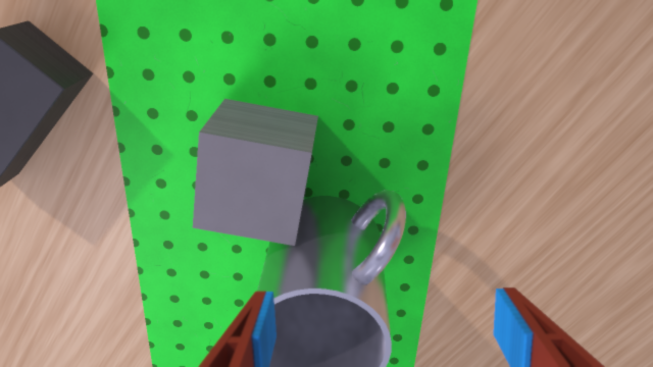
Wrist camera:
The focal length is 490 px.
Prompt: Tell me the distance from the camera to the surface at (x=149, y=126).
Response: about 29.4 centimeters

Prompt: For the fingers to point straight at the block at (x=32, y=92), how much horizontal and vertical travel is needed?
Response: left by 17.3 centimeters / up by 6.1 centimeters

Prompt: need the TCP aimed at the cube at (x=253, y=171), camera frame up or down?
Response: up

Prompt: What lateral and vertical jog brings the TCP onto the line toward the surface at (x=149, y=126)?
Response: left by 12.9 centimeters / up by 3.8 centimeters

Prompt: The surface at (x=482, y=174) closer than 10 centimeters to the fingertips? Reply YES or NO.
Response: NO

